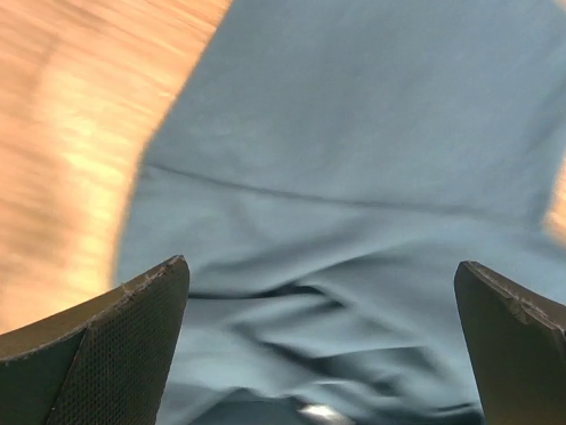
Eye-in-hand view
<question>side-to-side offset of the cloth @ (378, 112) from fingertips
(Unit: inches) Use signs: + is right.</question>
<answer>1.1</answer>
<question>how far ahead along the gripper direction is the cloth @ (378, 112)
(Unit: inches)</question>
<answer>4.5</answer>
